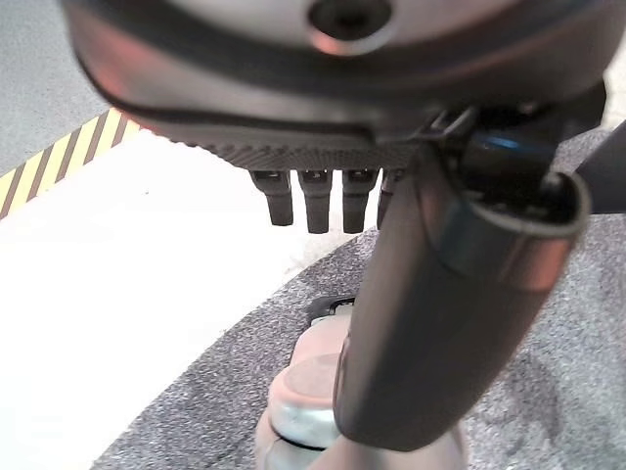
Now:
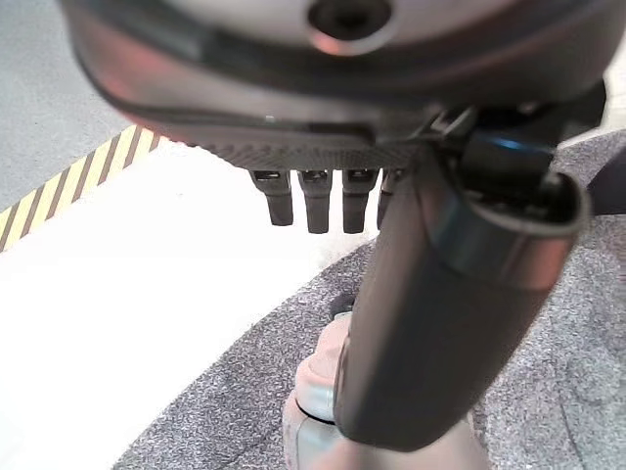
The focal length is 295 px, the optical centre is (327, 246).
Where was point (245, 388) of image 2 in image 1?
[217, 398]
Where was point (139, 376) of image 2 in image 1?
[102, 388]
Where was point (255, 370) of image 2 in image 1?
[229, 379]
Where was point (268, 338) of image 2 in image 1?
[242, 344]
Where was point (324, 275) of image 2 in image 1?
[301, 277]
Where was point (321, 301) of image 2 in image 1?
[298, 304]
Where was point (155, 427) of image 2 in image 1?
[120, 442]
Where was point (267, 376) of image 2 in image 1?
[241, 385]
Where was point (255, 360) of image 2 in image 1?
[228, 368]
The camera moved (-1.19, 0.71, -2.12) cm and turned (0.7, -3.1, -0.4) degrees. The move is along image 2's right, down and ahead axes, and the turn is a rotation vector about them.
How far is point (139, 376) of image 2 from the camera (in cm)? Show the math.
In image 1: (102, 388)
Lens distortion: small
With the camera's turn undone = (102, 388) rotated by (-0.7, 3.1, 0.4) degrees = (124, 385)
Parallax in x = 124 − 139 = -15 px
Pixels from centre = 124 − 327 = -203 px
Depth = (focal length × move right − pixels from centre × move ahead) ÷ parallax = (295 × (-1.19) − (-203) × (-2.12)) ÷ (-15) = (-351.05 − 430.36) ÷ (-15) = -781.41 ÷ (-15) = 52.1 cm
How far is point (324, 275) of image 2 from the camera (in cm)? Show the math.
In image 1: (301, 277)
Lens distortion: small
With the camera's turn undone = (301, 277) rotated by (-0.7, 3.1, 0.4) degrees = (317, 280)
Parallax in x = 317 − 324 = -7 px, too small to triangulate
Estimated depth ≈ 53.0 cm
